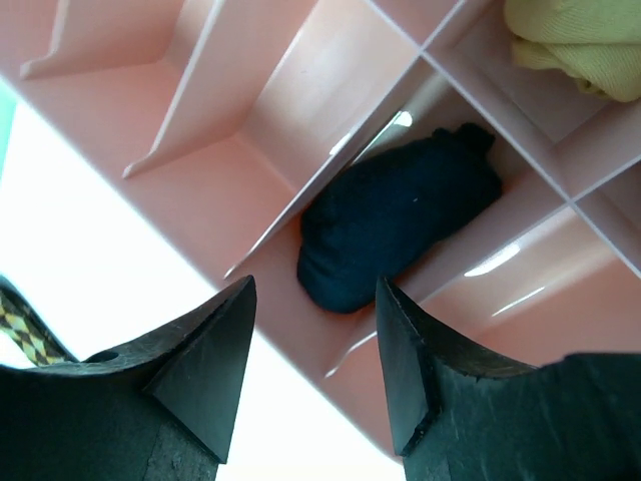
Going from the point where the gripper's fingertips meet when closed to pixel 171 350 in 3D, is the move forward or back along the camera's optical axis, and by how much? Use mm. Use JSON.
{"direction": "back", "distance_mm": 69}

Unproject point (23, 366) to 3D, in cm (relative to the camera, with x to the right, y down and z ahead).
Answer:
(-39.4, 16.5, 50.3)

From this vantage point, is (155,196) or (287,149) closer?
(155,196)

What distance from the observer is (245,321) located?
12.9 centimetres

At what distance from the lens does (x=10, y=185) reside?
0.34m

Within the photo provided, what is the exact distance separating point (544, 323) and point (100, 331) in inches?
15.29

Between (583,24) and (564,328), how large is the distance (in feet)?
0.46

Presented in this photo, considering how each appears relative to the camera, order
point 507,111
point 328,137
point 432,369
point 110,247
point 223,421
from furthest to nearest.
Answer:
1. point 110,247
2. point 328,137
3. point 507,111
4. point 223,421
5. point 432,369

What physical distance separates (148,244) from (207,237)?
15.6 centimetres

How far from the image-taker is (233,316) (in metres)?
0.11

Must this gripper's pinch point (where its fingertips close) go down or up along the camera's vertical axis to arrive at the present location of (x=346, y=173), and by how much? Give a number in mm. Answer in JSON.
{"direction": "up", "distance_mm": 48}

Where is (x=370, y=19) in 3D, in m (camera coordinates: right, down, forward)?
(0.018, -0.094, 0.168)

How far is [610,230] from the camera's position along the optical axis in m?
0.12

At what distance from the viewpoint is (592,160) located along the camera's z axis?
119mm

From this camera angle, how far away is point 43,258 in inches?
14.60

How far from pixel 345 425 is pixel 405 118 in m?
0.23

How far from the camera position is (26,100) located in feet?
0.52

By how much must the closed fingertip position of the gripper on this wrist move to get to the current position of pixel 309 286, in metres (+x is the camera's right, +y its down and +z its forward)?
(-0.003, 0.004, 0.033)

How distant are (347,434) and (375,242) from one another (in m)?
0.20

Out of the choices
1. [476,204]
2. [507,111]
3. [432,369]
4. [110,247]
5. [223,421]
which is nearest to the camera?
[432,369]

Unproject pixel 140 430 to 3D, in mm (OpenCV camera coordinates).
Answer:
(-29, 30, 61)

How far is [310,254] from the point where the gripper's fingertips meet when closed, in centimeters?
3.6

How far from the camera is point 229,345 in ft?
0.36

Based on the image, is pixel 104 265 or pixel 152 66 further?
pixel 104 265

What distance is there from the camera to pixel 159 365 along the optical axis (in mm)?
70

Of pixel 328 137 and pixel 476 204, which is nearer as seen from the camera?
pixel 476 204

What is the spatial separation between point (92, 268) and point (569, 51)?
1.217 feet
